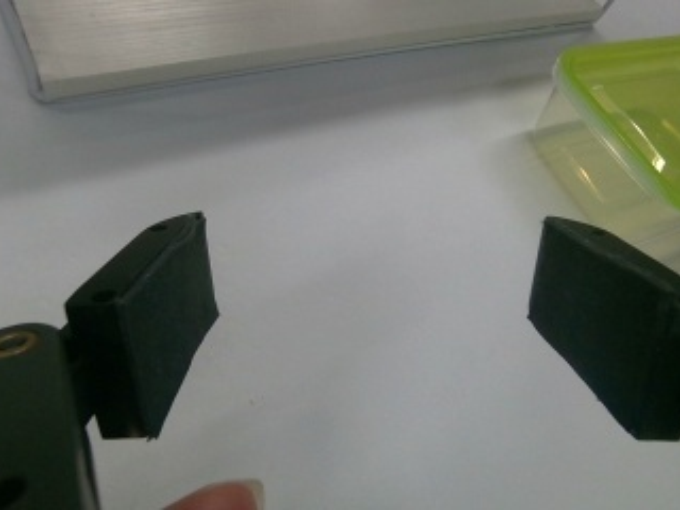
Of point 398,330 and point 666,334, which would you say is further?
point 398,330

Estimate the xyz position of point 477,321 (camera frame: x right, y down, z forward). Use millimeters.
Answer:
(61, 30, 205)

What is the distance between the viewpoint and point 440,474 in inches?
6.58

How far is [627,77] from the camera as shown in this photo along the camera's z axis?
0.246 metres

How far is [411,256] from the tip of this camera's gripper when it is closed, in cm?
10.5

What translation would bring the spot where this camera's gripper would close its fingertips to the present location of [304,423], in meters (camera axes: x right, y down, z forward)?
(-0.023, 0.058, 0.053)

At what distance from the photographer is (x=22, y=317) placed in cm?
16.0

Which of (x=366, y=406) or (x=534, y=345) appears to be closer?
(x=366, y=406)

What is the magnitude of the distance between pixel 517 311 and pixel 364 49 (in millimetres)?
172

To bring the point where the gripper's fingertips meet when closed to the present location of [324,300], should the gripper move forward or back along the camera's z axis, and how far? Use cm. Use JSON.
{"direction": "forward", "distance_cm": 8.0}

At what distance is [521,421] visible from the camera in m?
0.186

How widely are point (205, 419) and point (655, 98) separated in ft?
0.879

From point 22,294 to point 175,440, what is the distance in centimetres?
7.6

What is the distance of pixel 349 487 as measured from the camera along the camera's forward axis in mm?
157

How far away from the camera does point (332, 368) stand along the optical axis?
0.581 feet

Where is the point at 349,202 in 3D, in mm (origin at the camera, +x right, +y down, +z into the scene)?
(5, -25, 221)

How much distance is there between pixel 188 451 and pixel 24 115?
0.529 ft

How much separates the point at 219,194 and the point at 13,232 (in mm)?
79

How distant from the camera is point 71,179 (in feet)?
0.627

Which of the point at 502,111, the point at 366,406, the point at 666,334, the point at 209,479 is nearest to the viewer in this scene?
the point at 666,334

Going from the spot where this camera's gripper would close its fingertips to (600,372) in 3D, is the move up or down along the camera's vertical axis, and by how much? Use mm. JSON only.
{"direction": "down", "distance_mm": 21}

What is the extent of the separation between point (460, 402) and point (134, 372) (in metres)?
0.142

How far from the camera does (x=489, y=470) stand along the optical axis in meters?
0.172

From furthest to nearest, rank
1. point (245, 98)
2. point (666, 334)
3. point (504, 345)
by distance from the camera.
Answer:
1. point (245, 98)
2. point (504, 345)
3. point (666, 334)

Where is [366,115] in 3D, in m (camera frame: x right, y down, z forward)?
(0.015, -0.077, 0.254)

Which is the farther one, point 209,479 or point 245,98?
point 245,98

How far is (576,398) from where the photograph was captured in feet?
0.647
